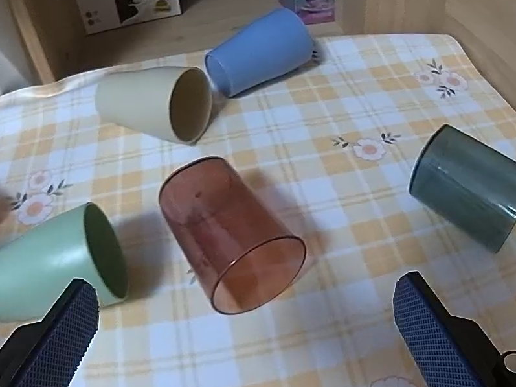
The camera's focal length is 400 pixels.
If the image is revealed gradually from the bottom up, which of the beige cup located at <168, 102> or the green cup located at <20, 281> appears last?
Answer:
The beige cup
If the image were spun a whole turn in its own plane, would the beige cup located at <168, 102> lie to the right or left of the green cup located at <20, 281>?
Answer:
Right
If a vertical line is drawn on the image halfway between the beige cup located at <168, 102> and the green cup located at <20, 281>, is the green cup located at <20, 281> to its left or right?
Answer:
Left
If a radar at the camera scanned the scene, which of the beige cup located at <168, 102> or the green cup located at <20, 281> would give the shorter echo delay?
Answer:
The green cup
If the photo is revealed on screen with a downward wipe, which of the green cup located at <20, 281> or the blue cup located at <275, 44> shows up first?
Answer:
The blue cup
